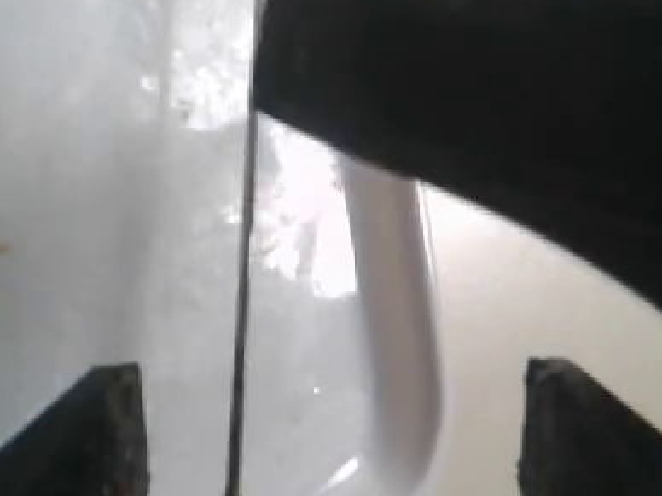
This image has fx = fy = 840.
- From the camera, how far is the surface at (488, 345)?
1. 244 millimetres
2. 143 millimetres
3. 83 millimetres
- 1.
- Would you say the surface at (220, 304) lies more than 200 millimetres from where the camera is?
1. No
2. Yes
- 1.
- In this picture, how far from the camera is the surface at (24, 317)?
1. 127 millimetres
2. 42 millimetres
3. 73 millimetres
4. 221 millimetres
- 1.
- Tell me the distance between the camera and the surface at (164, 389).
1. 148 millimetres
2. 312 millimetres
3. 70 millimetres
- 1.
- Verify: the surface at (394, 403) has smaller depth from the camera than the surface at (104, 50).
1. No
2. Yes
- 1.
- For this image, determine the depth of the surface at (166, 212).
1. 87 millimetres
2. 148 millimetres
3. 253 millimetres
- 2.
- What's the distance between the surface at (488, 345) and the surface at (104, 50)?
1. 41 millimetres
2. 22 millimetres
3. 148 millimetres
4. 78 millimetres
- 3.
